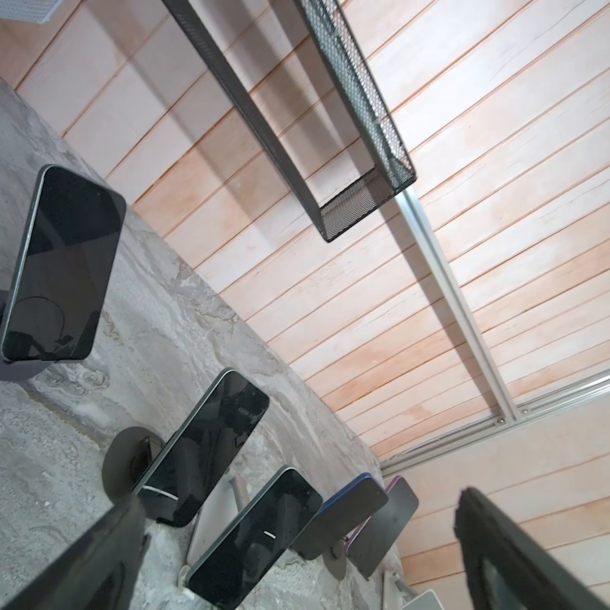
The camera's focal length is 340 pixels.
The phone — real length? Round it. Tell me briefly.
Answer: 6in, roughly.
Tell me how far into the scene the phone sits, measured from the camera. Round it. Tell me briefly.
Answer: I'd estimate 11in.
